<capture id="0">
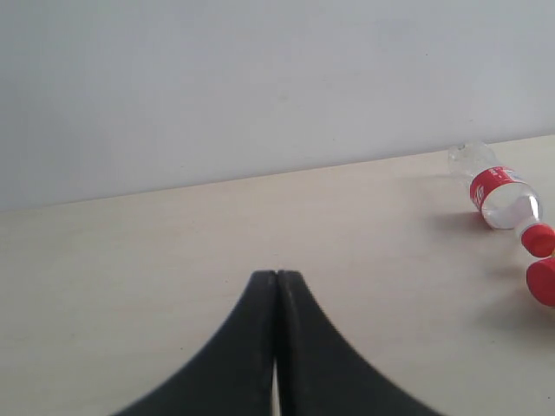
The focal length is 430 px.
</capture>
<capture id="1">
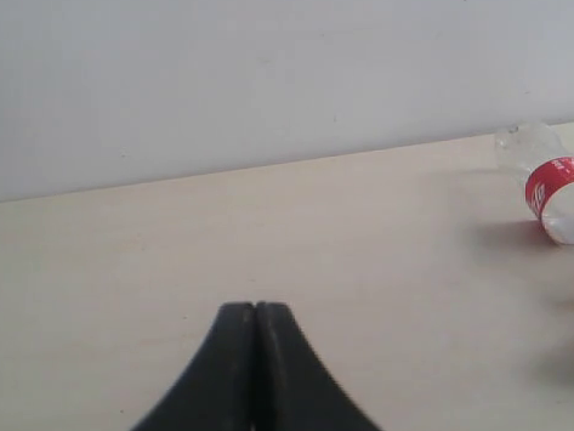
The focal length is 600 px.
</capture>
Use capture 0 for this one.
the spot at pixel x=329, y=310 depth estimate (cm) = 41.0
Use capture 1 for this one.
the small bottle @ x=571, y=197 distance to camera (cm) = 49.6
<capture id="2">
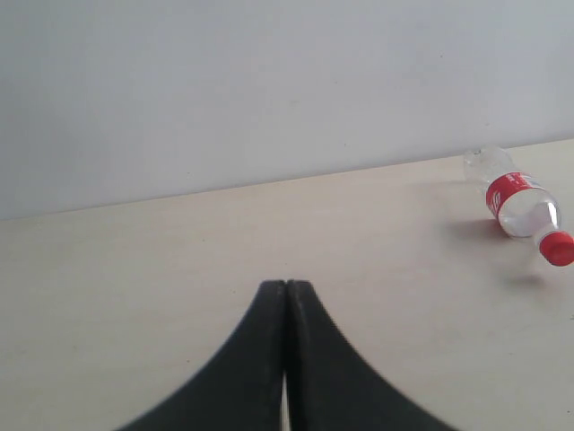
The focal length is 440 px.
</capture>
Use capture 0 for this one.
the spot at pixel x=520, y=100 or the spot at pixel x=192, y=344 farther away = spot at pixel x=520, y=100
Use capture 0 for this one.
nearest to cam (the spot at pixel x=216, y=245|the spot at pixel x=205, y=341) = spot at pixel x=205, y=341
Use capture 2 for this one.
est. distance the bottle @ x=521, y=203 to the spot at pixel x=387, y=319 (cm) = 20.7
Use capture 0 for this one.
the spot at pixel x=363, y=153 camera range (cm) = 73.3
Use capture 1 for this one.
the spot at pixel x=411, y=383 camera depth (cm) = 39.6
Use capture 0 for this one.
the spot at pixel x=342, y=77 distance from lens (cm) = 66.0
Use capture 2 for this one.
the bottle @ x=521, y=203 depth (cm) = 48.2
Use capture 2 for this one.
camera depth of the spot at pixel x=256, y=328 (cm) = 8.9
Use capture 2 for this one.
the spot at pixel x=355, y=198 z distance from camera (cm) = 62.9
